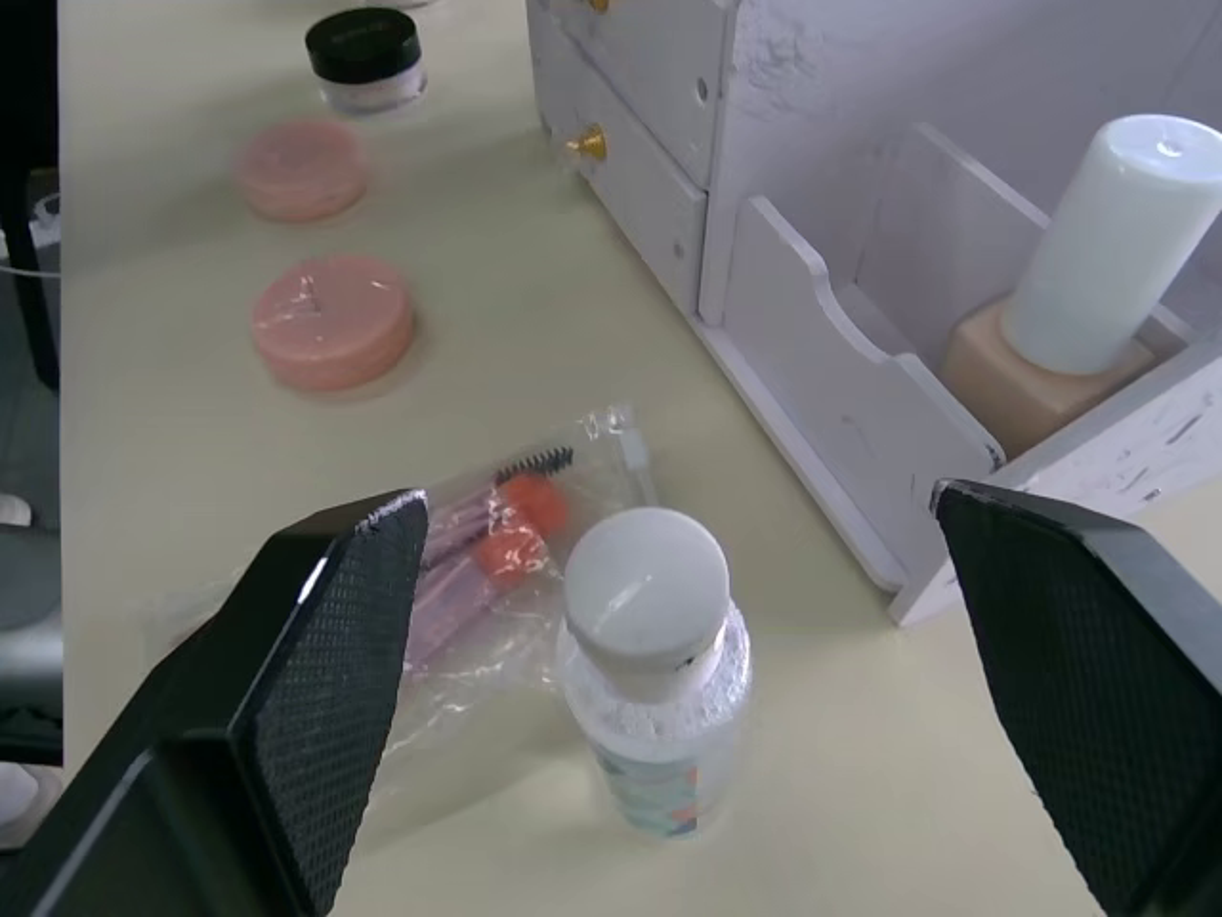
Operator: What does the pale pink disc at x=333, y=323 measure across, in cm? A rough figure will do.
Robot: Close to 5cm.
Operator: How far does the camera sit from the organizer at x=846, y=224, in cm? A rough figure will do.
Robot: Maybe 24cm.
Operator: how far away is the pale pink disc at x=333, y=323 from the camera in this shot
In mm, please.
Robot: Somewhere near 259mm.
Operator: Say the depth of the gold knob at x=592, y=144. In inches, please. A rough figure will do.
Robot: It's roughly 11in from the lens.
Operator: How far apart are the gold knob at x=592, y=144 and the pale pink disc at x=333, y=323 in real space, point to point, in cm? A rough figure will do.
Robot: Roughly 11cm in a straight line.
